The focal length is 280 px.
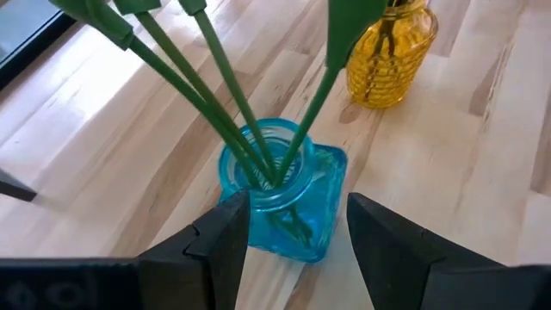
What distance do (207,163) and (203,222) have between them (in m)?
0.212

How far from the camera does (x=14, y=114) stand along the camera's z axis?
0.372 m

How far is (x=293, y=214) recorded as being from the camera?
140mm

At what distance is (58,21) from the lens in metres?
0.439

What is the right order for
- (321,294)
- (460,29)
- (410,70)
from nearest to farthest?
1. (321,294)
2. (410,70)
3. (460,29)

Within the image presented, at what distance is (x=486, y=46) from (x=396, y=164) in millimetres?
170

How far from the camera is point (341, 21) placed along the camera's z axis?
2.85 inches

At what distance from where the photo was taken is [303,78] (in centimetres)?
31.2

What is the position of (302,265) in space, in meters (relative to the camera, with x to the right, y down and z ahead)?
(0.020, 0.087, 0.223)

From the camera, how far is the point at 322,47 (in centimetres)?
32.8

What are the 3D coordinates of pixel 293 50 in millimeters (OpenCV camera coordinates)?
(19, -128, 335)

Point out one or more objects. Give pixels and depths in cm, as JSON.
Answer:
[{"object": "blue vase", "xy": [284, 202], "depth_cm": 12.0}]

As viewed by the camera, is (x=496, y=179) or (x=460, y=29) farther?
(x=460, y=29)

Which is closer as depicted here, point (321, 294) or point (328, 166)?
point (328, 166)

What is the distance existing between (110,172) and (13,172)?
0.132 m

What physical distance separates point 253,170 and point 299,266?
12.8 cm

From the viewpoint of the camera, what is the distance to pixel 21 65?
0.413 m

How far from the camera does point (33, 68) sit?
0.414m
